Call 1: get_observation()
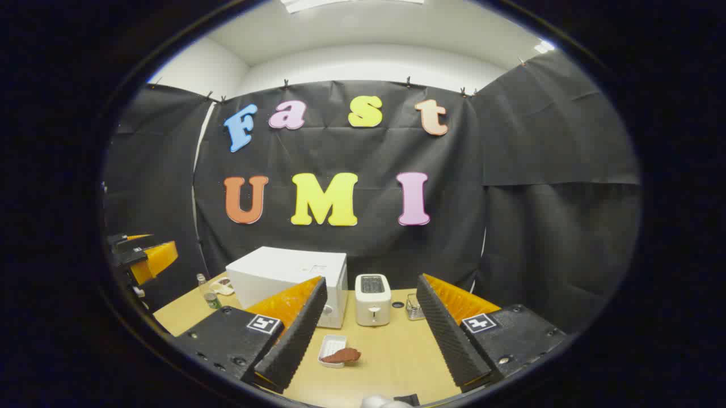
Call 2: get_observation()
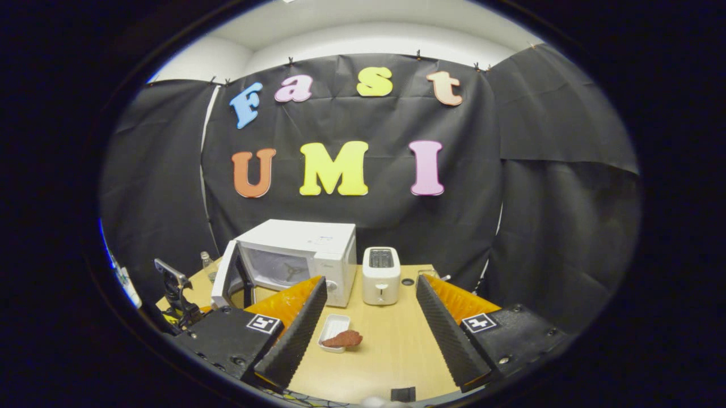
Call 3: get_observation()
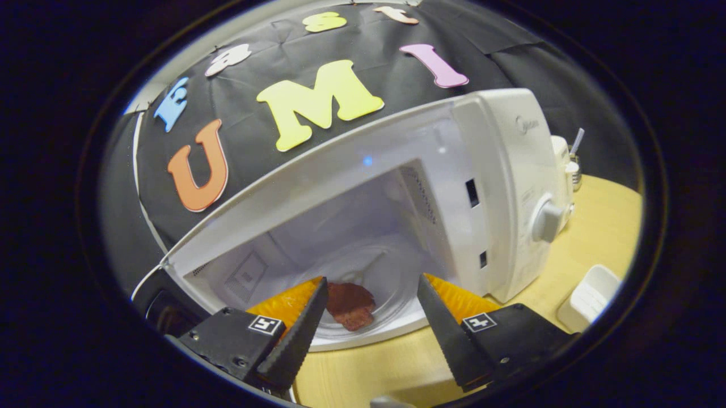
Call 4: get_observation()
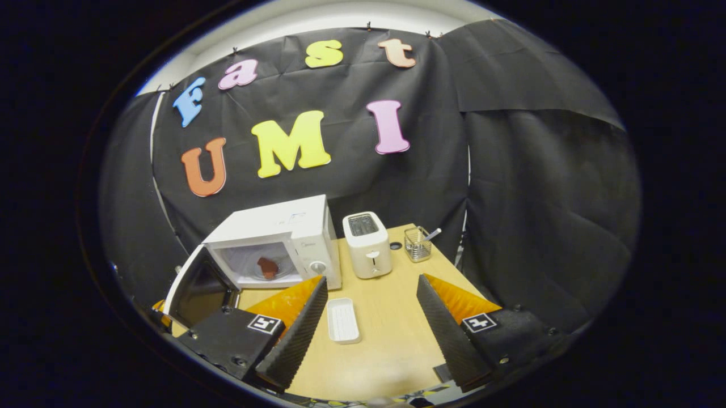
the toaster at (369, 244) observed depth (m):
0.515
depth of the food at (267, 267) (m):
0.564
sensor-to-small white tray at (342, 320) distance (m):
0.399
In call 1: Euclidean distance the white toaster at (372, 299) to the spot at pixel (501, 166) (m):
0.923
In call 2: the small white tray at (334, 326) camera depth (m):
0.451
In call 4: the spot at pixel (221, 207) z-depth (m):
0.727
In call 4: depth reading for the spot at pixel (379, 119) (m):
0.756
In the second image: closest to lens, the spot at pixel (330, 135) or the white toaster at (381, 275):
white toaster at (381, 275)
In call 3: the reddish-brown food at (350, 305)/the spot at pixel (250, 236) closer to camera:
spot at pixel (250, 236)
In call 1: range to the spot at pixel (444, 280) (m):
0.933
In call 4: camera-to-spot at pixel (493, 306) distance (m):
0.074
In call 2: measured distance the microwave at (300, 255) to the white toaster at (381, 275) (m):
0.261
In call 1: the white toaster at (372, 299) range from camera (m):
0.535
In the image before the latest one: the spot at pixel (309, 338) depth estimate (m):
0.080
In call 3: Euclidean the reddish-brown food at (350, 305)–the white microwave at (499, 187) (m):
0.239
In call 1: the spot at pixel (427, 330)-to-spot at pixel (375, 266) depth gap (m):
0.444
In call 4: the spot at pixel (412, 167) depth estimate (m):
0.874
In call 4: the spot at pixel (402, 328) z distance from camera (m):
0.358
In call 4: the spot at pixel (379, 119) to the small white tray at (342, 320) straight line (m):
0.902
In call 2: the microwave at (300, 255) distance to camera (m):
0.510
